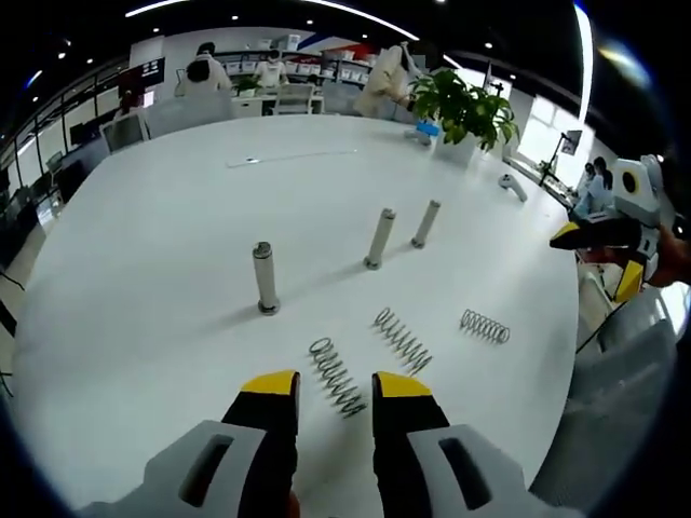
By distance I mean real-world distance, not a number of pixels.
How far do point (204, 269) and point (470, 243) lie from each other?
0.32 meters

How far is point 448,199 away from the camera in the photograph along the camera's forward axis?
37.8cm

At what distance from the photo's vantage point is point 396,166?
45.6cm

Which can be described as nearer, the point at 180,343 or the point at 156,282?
the point at 180,343

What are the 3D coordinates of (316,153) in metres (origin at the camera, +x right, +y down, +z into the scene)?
(-0.048, -0.243, 0.438)

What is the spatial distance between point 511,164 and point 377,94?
245.2 centimetres

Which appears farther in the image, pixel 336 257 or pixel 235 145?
pixel 235 145

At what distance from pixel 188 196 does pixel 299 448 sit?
32.5 centimetres

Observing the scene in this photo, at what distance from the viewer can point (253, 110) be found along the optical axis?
206.7cm

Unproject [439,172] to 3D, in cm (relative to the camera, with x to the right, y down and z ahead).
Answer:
(25.7, -24.7, 50.7)

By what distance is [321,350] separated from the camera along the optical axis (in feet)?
0.48

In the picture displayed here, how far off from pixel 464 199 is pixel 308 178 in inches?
12.35

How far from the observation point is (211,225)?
225 mm

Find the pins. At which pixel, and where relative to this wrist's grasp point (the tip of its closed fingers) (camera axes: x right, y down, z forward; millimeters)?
(265,278), offset (-49, -52, 20)

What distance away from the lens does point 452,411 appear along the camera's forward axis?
0.402ft

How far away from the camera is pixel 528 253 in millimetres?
305

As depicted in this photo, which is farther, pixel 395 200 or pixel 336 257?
pixel 395 200

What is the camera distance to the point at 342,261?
0.700 feet
